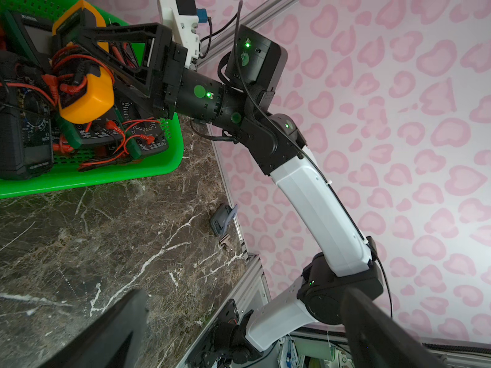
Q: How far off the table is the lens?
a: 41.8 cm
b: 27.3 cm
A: a
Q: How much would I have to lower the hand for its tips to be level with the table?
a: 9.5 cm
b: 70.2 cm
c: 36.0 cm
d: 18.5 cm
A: c
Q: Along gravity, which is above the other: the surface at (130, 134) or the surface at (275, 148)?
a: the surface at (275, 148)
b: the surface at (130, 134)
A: a
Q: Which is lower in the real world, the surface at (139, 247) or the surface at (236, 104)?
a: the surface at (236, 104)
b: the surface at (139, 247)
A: b
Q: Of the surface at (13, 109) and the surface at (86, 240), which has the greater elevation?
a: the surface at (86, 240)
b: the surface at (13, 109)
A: b
